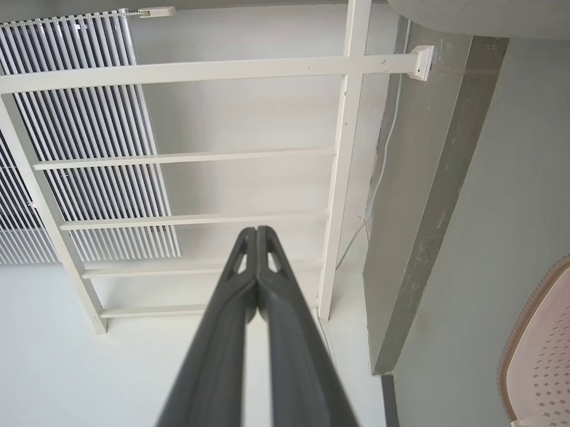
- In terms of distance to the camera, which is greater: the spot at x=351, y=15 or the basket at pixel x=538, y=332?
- the spot at x=351, y=15
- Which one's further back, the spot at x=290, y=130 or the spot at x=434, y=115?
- the spot at x=290, y=130
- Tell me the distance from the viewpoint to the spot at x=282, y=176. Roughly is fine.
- around 105 cm
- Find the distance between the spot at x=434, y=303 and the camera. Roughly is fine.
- around 84 cm
